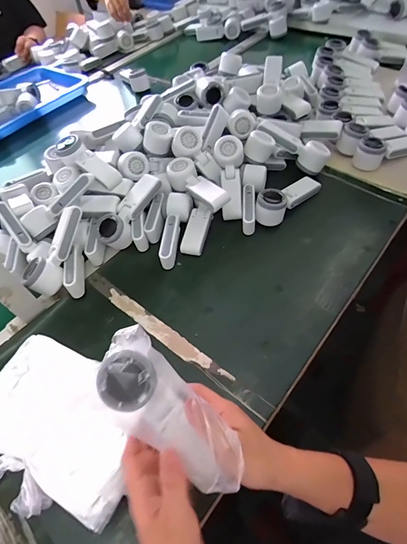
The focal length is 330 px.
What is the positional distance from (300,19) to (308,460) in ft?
4.54

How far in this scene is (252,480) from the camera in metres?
0.31

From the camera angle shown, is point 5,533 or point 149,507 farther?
point 5,533

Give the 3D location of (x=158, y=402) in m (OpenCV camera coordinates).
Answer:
(-0.046, 0.133, 0.337)

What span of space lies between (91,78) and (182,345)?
1.11 m

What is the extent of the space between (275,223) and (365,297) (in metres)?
0.85

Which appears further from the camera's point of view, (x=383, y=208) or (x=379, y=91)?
(x=379, y=91)

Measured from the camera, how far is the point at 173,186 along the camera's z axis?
0.69m

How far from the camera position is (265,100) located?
759 millimetres

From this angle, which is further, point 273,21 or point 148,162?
point 273,21

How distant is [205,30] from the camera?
1.24m

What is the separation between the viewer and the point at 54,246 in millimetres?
594

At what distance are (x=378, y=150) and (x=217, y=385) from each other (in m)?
0.57

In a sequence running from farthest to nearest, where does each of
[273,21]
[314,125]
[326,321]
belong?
[273,21] → [314,125] → [326,321]

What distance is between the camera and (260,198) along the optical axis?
636mm

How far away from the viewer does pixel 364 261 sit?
2.029ft

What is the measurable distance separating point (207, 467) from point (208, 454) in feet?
0.04

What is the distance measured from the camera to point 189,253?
633 millimetres

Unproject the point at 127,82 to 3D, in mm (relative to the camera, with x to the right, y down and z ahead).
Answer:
(-252, -629, 1093)

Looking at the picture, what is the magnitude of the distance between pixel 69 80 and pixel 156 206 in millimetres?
818

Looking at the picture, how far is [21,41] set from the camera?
1.29 m

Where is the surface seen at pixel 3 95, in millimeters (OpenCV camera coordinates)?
(-592, -521, 972)

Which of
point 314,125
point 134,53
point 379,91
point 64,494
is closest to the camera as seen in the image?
point 64,494
